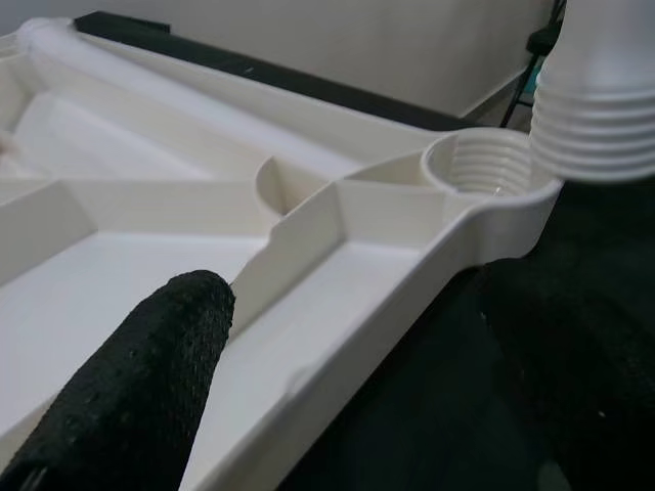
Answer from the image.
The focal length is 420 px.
[request] Distance from camera: which is greater, the spot at pixel x=569, y=28 or the threaded socket @ x=481, y=169? Reply in plain English.
[reply] The threaded socket @ x=481, y=169 is the farther one.
[request] What is the depth value of the spot at pixel x=459, y=213 (centimeters)? Reply in plain English.
[reply] Its depth is about 16.7 cm.
[request] Can you tell how far the spot at pixel x=451, y=224 is from the camera (centimeters)? Reply in plain English.
[reply] Somewhere near 15.9 cm.
[request] Estimate the distance between the camera and the spot at pixel x=402, y=458. In centimeters, please. Reply in plain English.
[reply] It's 13.3 cm away.
[request] Work out which of the spot at pixel x=359, y=128 and the spot at pixel x=446, y=278 is closer to the camera. Reply in plain English.
[reply] Looks like the spot at pixel x=446, y=278.
[request] Can you tell how far the spot at pixel x=254, y=325 is from the camera (centimeters)? Reply in plain English.
[reply] The depth is 16.7 cm.
